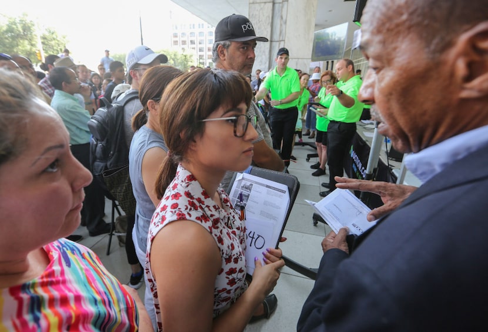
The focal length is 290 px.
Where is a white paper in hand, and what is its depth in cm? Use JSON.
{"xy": [344, 211], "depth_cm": 91.1}
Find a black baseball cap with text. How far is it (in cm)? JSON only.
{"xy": [236, 29], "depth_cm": 124.7}
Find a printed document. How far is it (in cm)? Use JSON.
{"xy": [260, 213], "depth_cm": 86.0}
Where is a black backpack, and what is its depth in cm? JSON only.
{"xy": [112, 152], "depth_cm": 122.7}
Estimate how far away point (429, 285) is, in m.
0.390
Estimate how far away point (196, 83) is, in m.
0.715
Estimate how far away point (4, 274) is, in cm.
47.4
